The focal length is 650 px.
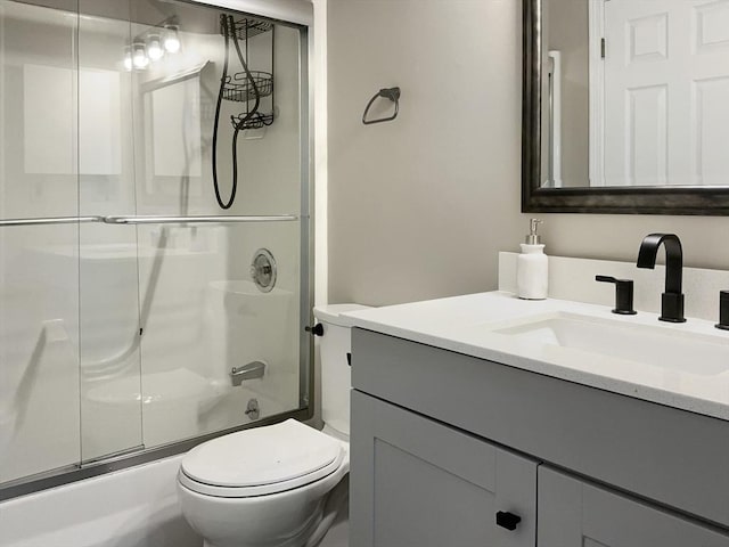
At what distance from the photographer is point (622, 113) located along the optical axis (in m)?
1.47

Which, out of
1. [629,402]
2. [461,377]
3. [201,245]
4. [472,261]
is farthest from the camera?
[201,245]

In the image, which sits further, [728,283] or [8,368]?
[8,368]

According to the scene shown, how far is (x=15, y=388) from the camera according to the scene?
6.45 ft

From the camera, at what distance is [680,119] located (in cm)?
136

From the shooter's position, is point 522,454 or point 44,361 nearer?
point 522,454

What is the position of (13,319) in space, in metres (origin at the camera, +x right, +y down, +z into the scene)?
(-1.05, 0.14, 1.95)

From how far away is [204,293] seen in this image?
7.38 ft

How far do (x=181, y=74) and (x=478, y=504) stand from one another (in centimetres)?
167

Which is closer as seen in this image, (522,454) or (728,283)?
(522,454)

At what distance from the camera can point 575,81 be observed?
156 centimetres

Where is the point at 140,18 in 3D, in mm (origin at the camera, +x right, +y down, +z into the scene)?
(-696, -791, 2025)

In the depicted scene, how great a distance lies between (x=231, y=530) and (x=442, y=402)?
76 cm

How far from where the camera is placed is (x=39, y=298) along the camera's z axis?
6.43 ft

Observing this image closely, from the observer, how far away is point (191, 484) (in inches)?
63.5

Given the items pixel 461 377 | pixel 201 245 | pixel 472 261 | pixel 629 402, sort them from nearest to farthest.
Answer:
pixel 629 402 → pixel 461 377 → pixel 472 261 → pixel 201 245

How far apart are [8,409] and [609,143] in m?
1.83

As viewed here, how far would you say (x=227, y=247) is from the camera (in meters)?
2.26

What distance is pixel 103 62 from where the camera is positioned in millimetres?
1991

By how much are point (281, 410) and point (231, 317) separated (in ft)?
1.30

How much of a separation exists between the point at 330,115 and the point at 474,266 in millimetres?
881

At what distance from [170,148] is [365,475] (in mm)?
1321

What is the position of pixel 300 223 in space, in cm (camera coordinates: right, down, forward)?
(-23, -18, 238)
